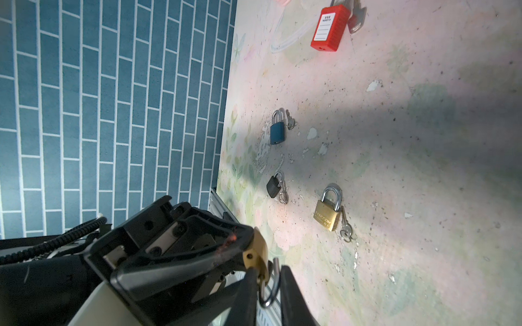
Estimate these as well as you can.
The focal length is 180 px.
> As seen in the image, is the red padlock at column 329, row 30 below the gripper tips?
no
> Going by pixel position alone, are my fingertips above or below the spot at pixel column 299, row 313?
above
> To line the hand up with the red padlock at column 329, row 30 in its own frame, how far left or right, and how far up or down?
right 8.9 cm / up 13.5 cm
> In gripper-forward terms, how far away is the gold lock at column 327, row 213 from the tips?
13.4 cm
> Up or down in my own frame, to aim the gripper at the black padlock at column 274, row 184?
down
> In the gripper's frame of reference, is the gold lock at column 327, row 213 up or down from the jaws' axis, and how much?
down 7.1 cm
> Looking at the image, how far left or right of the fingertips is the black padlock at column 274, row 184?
right 2.1 cm
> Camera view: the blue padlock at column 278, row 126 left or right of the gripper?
right
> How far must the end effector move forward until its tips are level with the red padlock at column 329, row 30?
23.8 cm
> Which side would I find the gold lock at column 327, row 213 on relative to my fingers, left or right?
right
